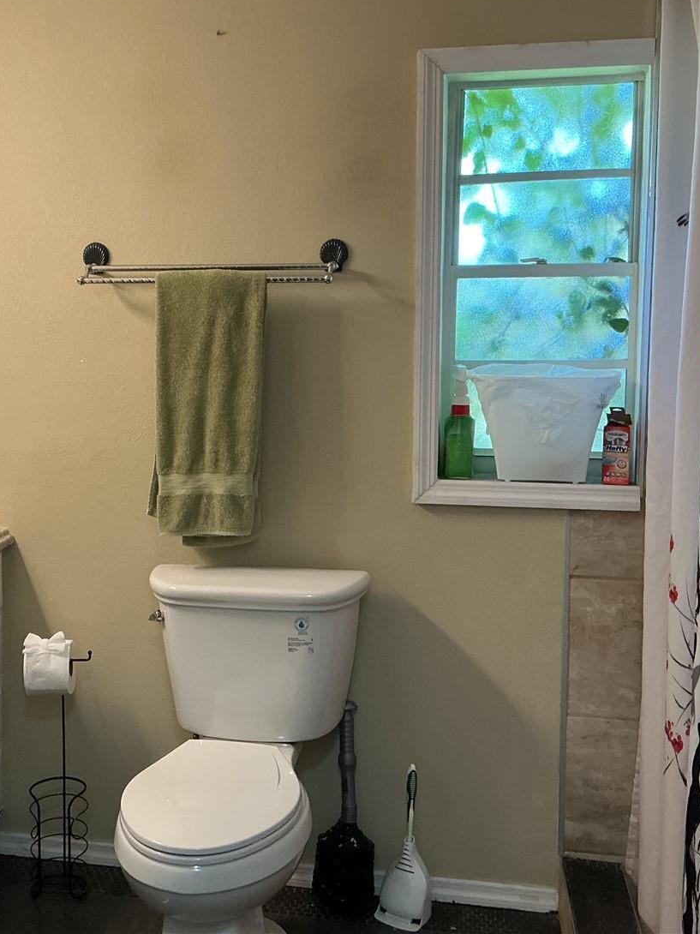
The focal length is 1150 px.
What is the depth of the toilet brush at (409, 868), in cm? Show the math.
Edge pixels: (415, 765), (379, 922)
True size across the view: about 37.0 cm
Size in pixels = sqrt((415 - 379)^2 + (922 - 765)^2) = 161 px
Depth = focal length * true size / size in pixels = 1150 * 37.0 / 161 = 264.3 cm
